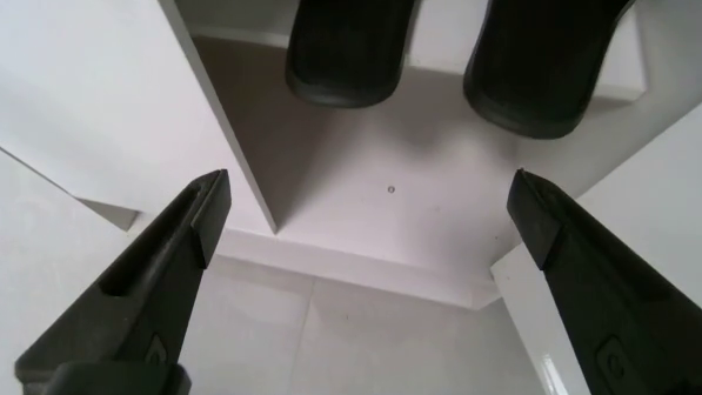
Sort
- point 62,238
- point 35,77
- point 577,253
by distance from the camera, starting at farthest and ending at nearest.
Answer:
1. point 62,238
2. point 35,77
3. point 577,253

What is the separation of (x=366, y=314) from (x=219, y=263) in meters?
0.237

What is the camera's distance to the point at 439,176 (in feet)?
1.547

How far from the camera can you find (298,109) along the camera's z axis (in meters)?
0.513

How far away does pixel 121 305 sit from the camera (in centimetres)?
7.6

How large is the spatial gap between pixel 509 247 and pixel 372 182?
17.4 cm

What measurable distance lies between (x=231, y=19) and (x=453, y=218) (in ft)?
1.015

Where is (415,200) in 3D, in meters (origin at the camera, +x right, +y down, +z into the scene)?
(0.077, 0.003, 0.462)

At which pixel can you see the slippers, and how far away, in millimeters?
(348, 38), 252 millimeters

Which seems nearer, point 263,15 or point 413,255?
point 263,15

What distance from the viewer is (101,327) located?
7.1 centimetres

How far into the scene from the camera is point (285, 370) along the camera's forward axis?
1.730ft

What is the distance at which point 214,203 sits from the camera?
118 mm

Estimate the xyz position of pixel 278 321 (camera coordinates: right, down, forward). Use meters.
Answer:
(-0.105, 0.179, 0.555)

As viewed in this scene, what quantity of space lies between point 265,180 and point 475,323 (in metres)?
0.358

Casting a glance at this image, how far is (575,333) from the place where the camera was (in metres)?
0.097

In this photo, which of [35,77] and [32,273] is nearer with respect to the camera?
[35,77]

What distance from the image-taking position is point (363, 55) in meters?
0.247
